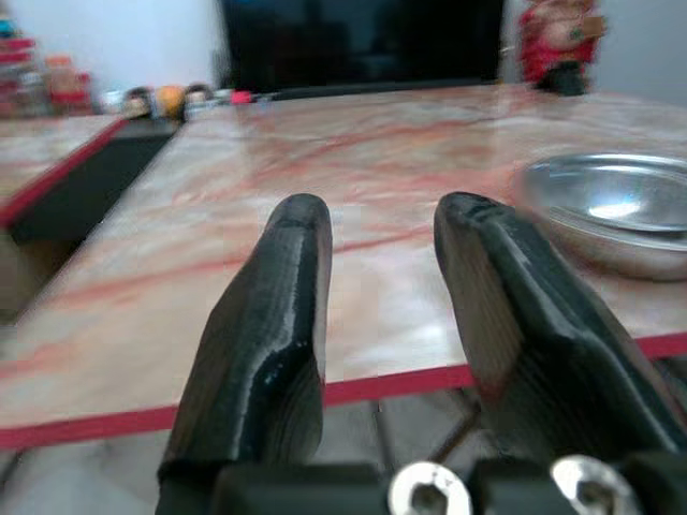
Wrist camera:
> Please verify whether the lens is less than 10 centimeters from point x=179, y=312.
(1) Yes
(2) No
2
> Please verify whether the lens is less than 50 centimeters from point x=162, y=384.
(1) Yes
(2) No
1
> Please verify whether the lens is less than 20 centimeters from point x=671, y=153.
(1) No
(2) Yes
1
